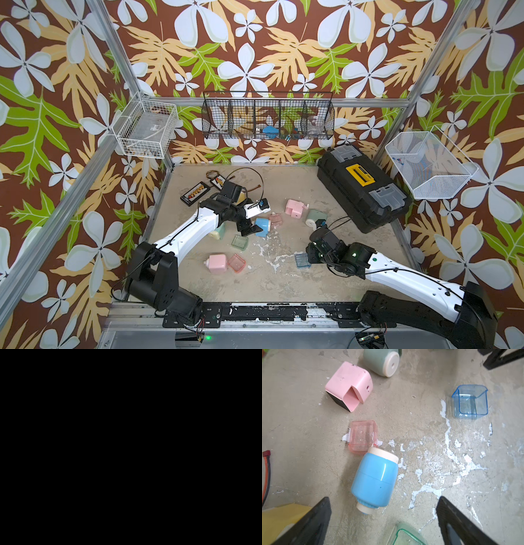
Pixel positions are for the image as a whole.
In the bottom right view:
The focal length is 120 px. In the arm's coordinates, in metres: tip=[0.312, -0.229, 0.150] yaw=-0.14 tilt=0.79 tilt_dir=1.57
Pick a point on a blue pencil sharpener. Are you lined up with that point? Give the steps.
Blue pencil sharpener: at (374, 481)
Going straight down, the gripper lands at: (392, 493)
Offset right in the image ≈ -0.020 m
Offset up in the image ≈ 0.014 m
Image right, in the arm's axes = (cos(yaw), sin(yaw)) = (cos(-0.14), sin(-0.14)) = (0.990, -0.140)
Image up, in the arm's axes = (-sin(yaw), cos(yaw)) = (0.140, 0.990)
Move = offset right × image right + offset up × image up = -0.020 × (0.990, -0.140) + 0.014 × (0.140, 0.990) = (-0.018, 0.017) m
Target = tip + move = (0.312, -0.229) + (-0.018, 0.017) = (0.294, -0.212) m
Length of the move = √((-0.018)² + 0.017²) = 0.025 m
Lined up (within 0.02 m)? 0.025 ≥ 0.02, so no
